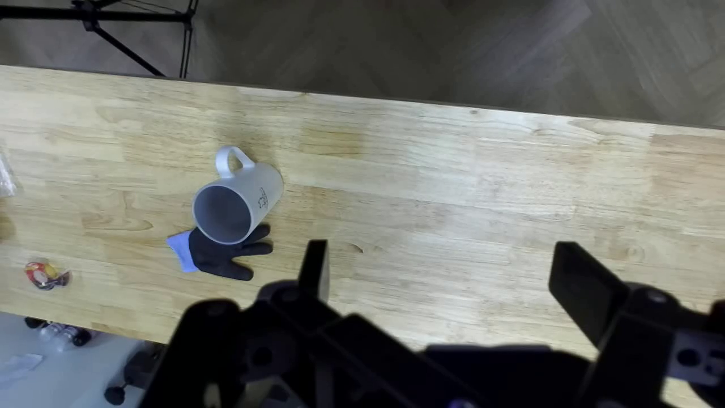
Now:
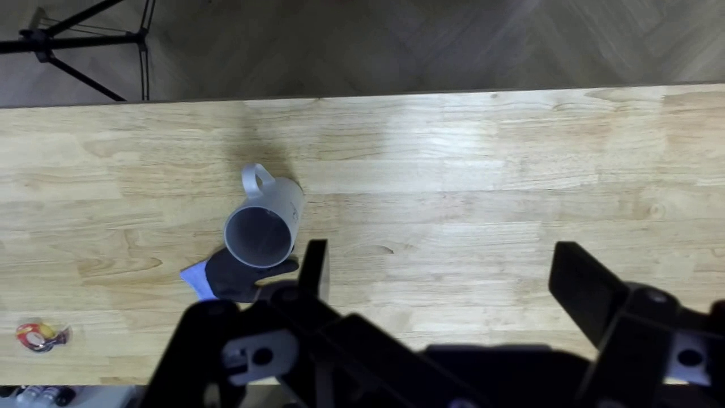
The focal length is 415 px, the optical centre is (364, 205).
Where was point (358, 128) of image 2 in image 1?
[339, 126]
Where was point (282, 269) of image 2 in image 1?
[256, 250]
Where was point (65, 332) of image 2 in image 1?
[66, 275]
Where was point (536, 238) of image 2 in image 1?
[505, 261]
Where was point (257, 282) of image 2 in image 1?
[234, 259]
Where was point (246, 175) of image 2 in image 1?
[220, 155]
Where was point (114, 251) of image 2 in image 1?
[113, 209]
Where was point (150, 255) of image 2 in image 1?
[143, 218]
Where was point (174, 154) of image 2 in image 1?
[171, 128]
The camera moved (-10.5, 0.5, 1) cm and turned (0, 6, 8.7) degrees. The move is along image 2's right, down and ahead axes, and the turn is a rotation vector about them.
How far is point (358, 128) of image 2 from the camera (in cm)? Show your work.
Same point in image 1: (339, 126)
Lens distortion: small
Without the rotation = (339, 126) rotated by (0, -6, -8.7) degrees = (283, 133)
Shift in x = 283 - 358 = -75 px
Pixels from centre = 283 - 364 = -81 px
Depth = (focal length * move right - pixels from centre * move ahead) / shift = (415 * (-10.5) - (-81) * 1) / (-75) = (-4357.5 - (-81)) / (-75) = -4276.5 / (-75) = 57.0 cm
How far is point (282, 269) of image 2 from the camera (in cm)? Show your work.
Same point in image 1: (256, 250)
Lens distortion: small
Without the rotation = (256, 250) rotated by (0, -6, -8.7) degrees = (217, 271)
Shift in x = 217 - 282 = -65 px
Pixels from centre = 217 - 364 = -147 px
Depth = (focal length * move right - pixels from centre * move ahead) / shift = (415 * (-10.5) - (-147) * 1) / (-65) = (-4357.5 - (-147)) / (-65) = -4210.5 / (-65) = 64.8 cm
